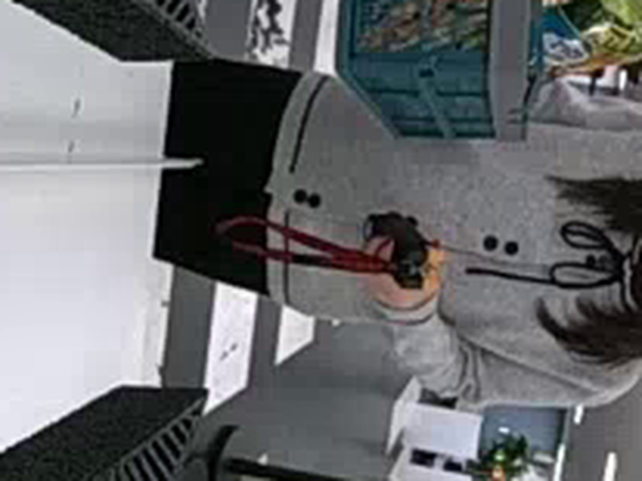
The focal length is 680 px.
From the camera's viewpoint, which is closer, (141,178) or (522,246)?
(141,178)

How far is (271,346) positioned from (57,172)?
9.098ft

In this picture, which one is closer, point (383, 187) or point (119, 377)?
point (119, 377)

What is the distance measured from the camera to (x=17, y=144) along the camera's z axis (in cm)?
54.7

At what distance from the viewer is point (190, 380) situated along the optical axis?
260.5 centimetres

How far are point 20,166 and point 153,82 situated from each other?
0.193m

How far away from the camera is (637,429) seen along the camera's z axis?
22.914 ft

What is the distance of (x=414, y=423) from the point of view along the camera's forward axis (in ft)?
25.131

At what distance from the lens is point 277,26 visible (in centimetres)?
277.5

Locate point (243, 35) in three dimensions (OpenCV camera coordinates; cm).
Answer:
(-26.9, -74.5, 250.8)

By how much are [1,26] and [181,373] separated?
6.945 feet

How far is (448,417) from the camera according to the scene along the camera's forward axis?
7602 mm

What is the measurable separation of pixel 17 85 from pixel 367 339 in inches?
191.97

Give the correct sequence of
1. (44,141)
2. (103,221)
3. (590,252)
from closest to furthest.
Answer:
1. (44,141)
2. (103,221)
3. (590,252)

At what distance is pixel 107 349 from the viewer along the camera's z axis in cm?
70.3

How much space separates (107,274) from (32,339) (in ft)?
0.323

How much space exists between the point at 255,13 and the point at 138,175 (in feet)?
6.682

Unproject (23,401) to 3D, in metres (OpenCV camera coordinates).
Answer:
(-0.239, 0.133, 0.608)

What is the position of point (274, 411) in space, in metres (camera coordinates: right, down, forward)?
(-0.217, 0.867, 3.539)

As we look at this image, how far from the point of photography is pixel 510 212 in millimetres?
849

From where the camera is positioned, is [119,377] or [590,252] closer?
[119,377]

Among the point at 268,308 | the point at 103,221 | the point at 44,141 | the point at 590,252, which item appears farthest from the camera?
the point at 268,308

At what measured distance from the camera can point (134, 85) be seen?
0.673 meters
